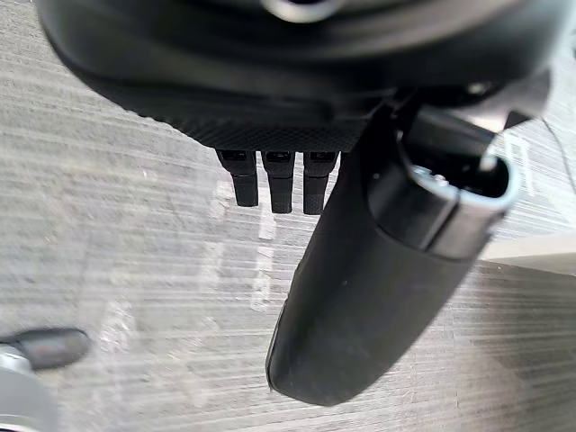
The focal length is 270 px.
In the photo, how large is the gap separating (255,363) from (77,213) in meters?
0.46

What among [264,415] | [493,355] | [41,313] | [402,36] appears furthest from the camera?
[493,355]

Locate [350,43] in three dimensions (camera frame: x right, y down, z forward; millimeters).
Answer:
(7, -25, 37)

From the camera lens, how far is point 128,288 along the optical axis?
509mm

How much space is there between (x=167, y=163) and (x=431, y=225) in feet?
2.01

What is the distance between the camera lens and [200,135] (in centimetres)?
7.5

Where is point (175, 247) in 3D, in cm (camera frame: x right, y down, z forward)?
(-25.8, 3.9, 55.2)

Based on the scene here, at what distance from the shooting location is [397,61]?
3.9 cm

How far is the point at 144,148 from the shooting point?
545mm

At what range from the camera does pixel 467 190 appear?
50 mm

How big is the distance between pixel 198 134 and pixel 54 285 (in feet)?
1.91

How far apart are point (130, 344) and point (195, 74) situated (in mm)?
598

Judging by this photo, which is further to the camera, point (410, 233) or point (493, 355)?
point (493, 355)

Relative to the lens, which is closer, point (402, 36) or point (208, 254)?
point (402, 36)

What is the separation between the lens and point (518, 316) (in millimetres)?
955

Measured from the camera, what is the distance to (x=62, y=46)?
0.04m

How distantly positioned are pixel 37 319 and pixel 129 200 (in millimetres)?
254

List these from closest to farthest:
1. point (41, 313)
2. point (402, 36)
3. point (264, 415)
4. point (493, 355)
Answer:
point (402, 36) < point (41, 313) < point (264, 415) < point (493, 355)

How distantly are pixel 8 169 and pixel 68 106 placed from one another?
6.03 inches

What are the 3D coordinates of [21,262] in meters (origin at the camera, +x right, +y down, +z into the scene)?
(-0.484, 0.060, 0.455)

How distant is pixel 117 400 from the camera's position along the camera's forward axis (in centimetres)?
47.8

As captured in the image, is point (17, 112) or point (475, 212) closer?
point (475, 212)

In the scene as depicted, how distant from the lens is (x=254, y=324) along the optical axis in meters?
0.59
